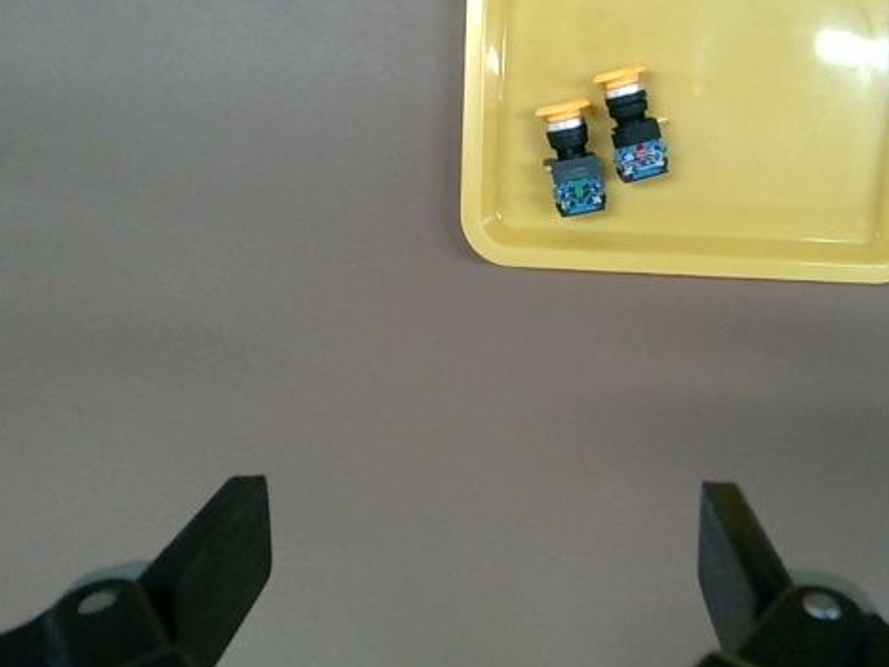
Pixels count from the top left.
Question: Can the camera see the tray right now? Write 1 for yes and 0 for no.
Answer: 1

